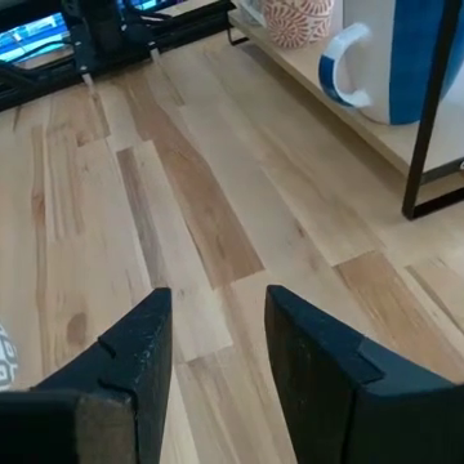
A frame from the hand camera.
If horizontal pixel positions are counted from the image's left edge, is the blue mug's value larger or smaller than the gripper's? Return JSON.
Answer:
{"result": "larger"}
Swinging the camera to the right, is the blue mug lost from view later or earlier than the middle of the current shot? Return JSON.
Answer:
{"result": "later"}
